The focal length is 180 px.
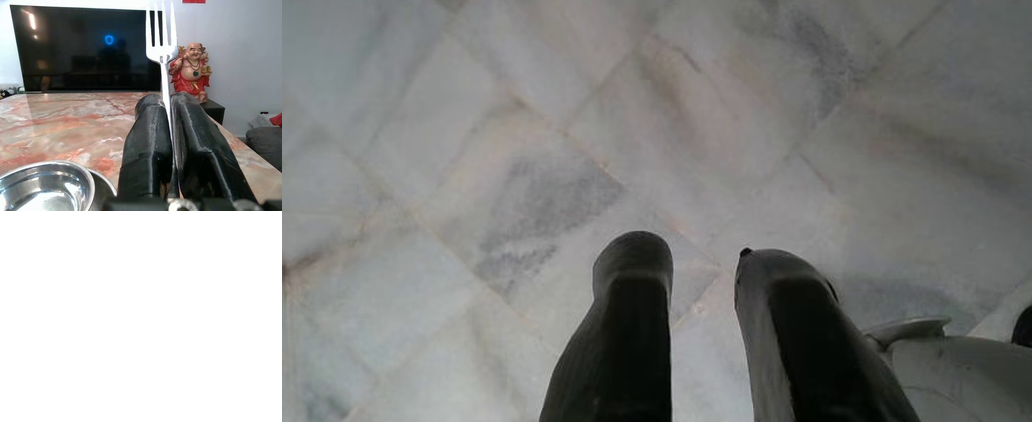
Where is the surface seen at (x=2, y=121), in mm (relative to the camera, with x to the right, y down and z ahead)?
(-445, 51, 567)

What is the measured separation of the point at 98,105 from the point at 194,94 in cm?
85.7

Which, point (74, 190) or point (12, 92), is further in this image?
point (12, 92)

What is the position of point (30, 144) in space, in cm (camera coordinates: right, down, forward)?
(-26.6, 9.5, 42.6)

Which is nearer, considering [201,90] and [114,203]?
[114,203]

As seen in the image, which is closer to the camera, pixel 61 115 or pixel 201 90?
pixel 61 115

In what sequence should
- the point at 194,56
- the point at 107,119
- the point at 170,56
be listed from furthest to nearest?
the point at 194,56 → the point at 107,119 → the point at 170,56

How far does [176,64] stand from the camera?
128.6 centimetres

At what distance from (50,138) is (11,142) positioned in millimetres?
89

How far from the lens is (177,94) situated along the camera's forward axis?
95mm

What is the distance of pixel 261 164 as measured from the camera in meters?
0.37

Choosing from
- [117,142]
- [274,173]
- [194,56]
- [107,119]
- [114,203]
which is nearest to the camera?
[114,203]

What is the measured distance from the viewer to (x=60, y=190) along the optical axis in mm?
251

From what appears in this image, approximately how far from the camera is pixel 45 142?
43.8 cm

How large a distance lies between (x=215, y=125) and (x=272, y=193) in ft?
1.04

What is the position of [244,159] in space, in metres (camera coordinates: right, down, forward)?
(0.227, 0.120, 0.384)

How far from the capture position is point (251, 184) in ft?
1.02

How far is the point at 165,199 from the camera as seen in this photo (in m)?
0.07

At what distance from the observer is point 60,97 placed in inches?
34.50

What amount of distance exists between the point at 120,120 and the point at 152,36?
457 millimetres

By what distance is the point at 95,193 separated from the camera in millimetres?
225

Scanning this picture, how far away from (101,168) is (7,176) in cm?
14.8

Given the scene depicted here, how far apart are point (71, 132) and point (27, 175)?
0.24 m
